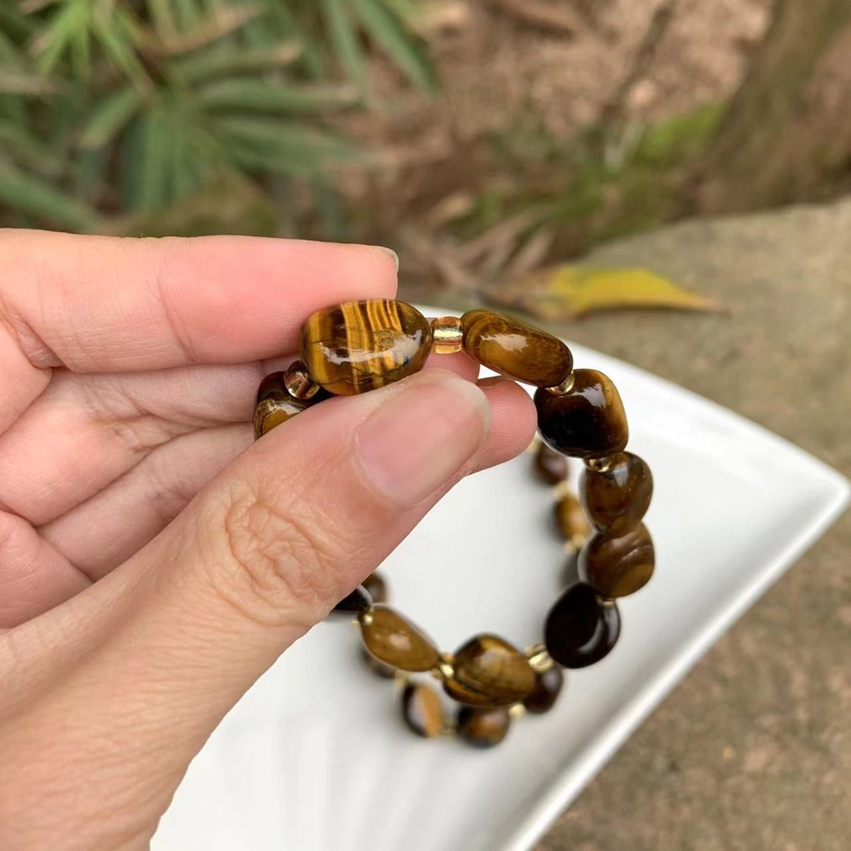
> Looking at this photo, what's the depth of the polished stone bead at (364, 345) (millimetres)?
144mm
> What length does the polished stone bead at (364, 345) have (millimetres)?
15mm
> How broad is the polished stone bead at (364, 345) (millimetres)?
10mm
